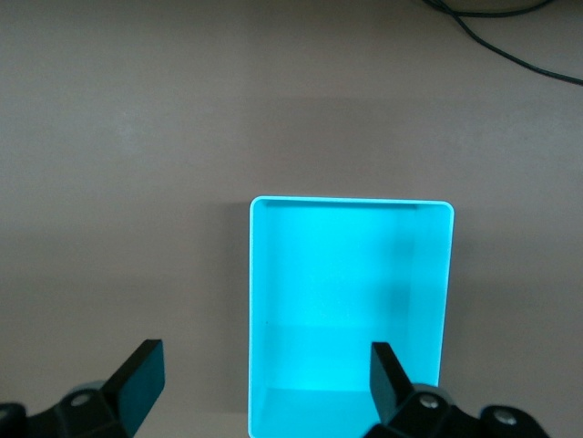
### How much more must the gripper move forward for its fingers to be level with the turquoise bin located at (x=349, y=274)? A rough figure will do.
0.36 m in the pointing direction.

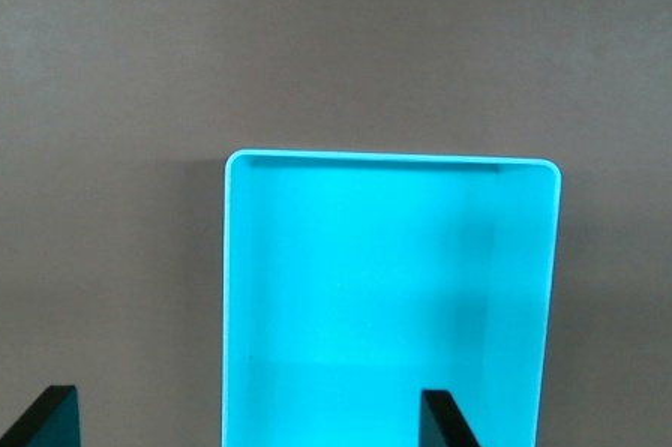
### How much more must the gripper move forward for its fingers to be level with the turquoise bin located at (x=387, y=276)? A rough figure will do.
0.36 m in the pointing direction.

